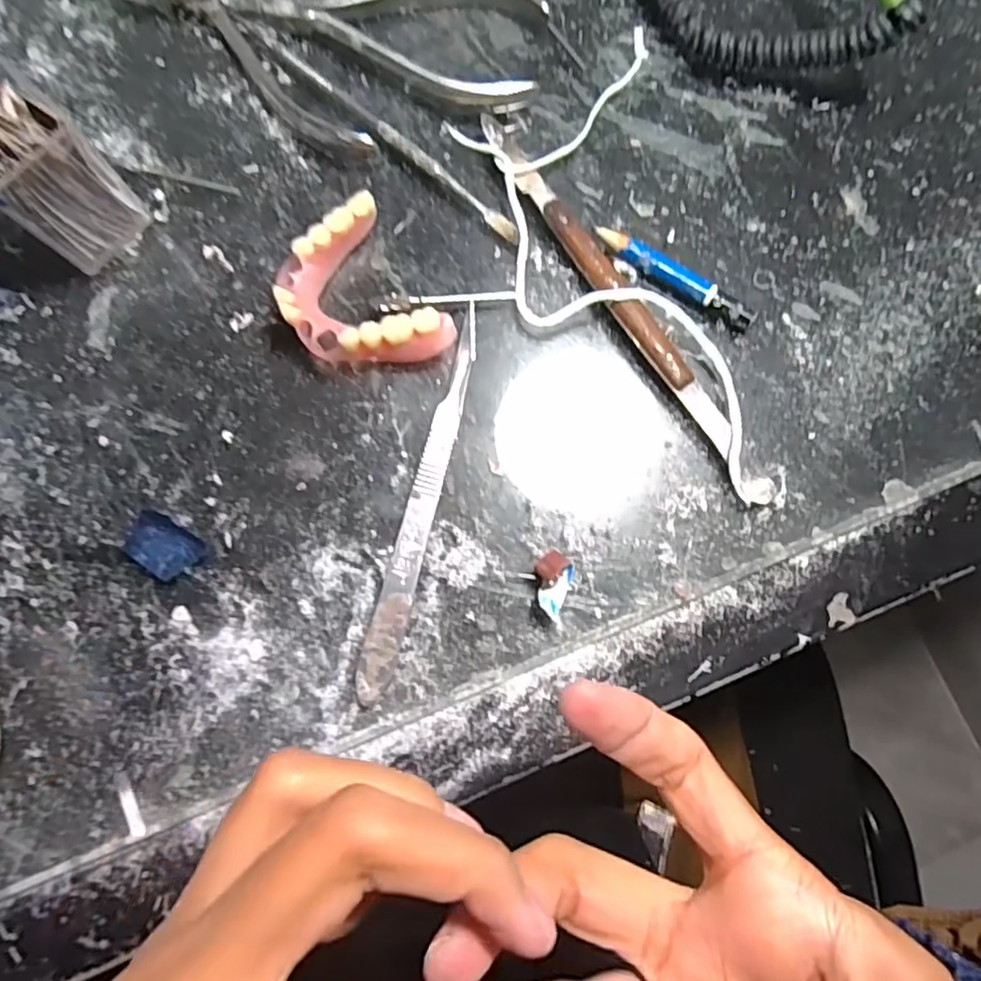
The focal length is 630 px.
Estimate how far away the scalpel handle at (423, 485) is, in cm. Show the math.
Endpoints: (475, 315), (364, 708)
Real size: about 14.1 cm
Size in pixels = sqrt((475 - 364)^2 + (708 - 315)^2) = 408 px
Depth = focal length * real size / size in pixels = 630 * 14.1 / 408 = 21.8 cm
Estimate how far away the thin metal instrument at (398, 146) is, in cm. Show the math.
Endpoints: (246, 26), (518, 238)
Real size: about 13.1 cm
Size in pixels = sqrt((518 - 246)^2 + (238 - 26)^2) = 345 px
Depth = focal length * real size / size in pixels = 630 * 13.1 / 345 = 23.9 cm
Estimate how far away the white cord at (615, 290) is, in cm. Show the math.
Endpoints: (632, 62), (747, 503)
Real size: about 16.7 cm
Size in pixels = sqrt((747 - 632)^2 + (503 - 62)^2) = 456 px
Depth = focal length * real size / size in pixels = 630 * 16.7 / 456 = 23.1 cm
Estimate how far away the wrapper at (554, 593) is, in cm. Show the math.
Endpoints: (551, 549), (558, 627)
Real size: about 2.6 cm
Size in pixels = sqrt((558 - 551)^2 + (627 - 549)^2) = 78 px
Depth = focal length * real size / size in pixels = 630 * 2.6 / 78 = 21.0 cm
